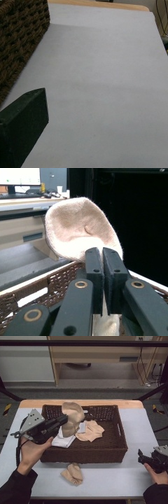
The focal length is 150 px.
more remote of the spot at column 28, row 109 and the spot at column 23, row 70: spot at column 23, row 70
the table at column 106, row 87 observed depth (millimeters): 200
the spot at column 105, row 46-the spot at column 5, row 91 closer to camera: spot at column 5, row 91
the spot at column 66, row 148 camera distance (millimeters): 148
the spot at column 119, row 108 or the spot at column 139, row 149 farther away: spot at column 119, row 108
